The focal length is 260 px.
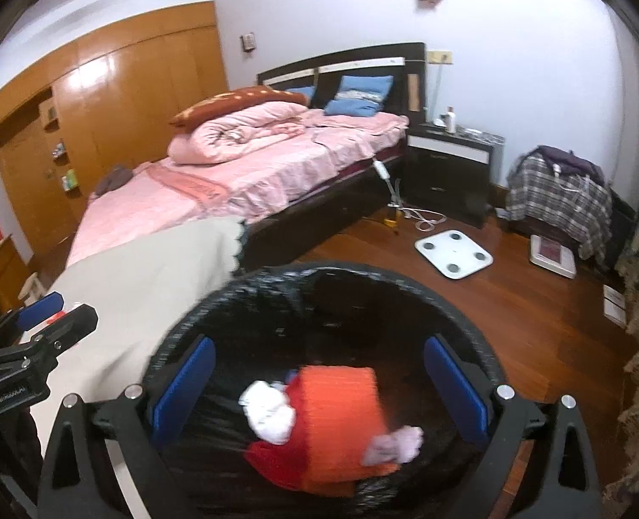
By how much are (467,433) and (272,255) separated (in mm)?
1062

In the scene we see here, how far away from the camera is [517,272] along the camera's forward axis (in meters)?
0.908

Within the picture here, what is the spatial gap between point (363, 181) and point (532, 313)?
1.009 m

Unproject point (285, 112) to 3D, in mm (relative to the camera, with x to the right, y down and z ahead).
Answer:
(-184, -796, 1237)

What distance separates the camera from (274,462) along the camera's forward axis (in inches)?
8.46

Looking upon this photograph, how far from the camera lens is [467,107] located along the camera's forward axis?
3.857ft

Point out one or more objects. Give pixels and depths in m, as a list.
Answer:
- white crumpled wad (269,411): 0.270 m
- pink wad (393,444): 0.205 m
- white scale (453,254): 1.049 m
- black-lined trash bin (467,324): 0.218 m

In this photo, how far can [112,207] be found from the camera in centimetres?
102.0

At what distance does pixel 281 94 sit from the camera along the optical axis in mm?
1180

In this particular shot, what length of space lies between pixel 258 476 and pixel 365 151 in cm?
135.6

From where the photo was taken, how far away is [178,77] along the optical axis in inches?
90.99

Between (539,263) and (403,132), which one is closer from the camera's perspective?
(539,263)

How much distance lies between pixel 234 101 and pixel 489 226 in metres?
1.474

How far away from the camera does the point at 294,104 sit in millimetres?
1246

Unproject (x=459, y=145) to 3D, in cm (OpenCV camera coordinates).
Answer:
(67.9, -56.1, 104.7)

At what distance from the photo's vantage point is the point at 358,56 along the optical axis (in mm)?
1443

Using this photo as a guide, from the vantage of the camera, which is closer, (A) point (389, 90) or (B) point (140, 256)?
(B) point (140, 256)

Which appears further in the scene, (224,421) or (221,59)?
(221,59)
